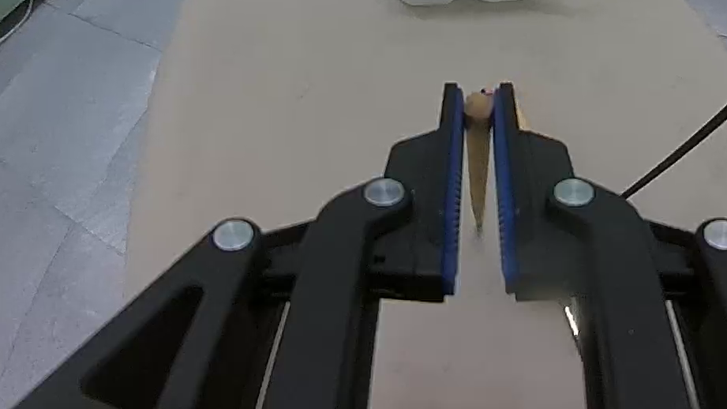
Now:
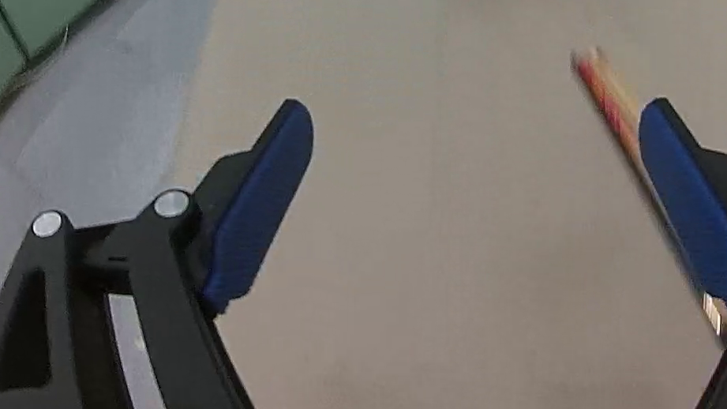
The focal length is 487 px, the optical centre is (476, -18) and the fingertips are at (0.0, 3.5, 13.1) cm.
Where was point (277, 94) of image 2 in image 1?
[226, 103]
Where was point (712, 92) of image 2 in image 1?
[609, 132]
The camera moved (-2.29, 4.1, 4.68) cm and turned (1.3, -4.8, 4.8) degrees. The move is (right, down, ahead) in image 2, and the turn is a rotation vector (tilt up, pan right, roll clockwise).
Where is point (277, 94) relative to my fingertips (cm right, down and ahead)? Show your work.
Same point in image 1: (226, 103)
Lens distortion: too large to triangulate
Estimated depth ≈ 32.6 cm
Right of the camera ≈ -14.5 cm
Down from the camera ≈ 8.1 cm
Offset = (right, down, depth) - fingertips = (-14.5, 8.1, 32.6) - (0.0, 3.5, 13.1) = (-14.5, 4.6, 19.5) cm
Between the fingers? no
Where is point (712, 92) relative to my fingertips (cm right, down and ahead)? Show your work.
Same point in image 1: (609, 132)
Lens distortion: too large to triangulate
Estimated depth ≈ 31.9 cm
Right of the camera ≈ 17.2 cm
Down from the camera ≈ 8.1 cm
Offset = (right, down, depth) - fingertips = (17.2, 8.1, 31.9) - (0.0, 3.5, 13.1) = (17.2, 4.6, 18.8) cm
Between the fingers? no
